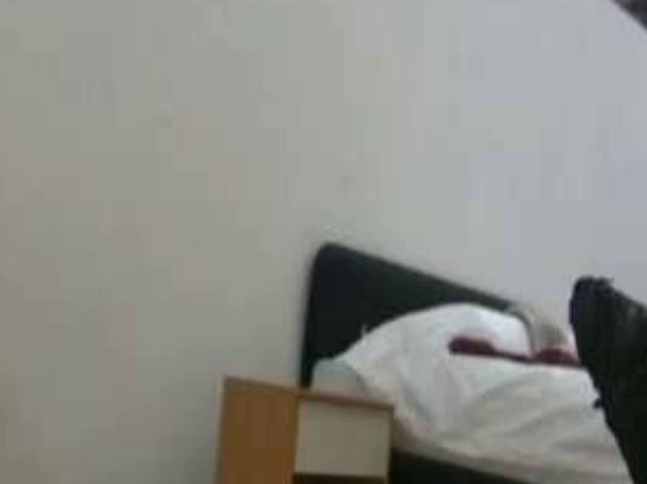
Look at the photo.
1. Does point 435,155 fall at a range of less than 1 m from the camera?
no
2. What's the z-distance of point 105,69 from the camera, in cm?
201.1 cm, roughly.
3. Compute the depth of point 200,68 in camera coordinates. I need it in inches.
Estimated at 87.4 in.
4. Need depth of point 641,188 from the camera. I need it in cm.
It's about 390.3 cm away.
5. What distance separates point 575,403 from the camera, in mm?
Approximately 1830 mm.
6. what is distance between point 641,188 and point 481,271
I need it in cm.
roughly 124.5 cm
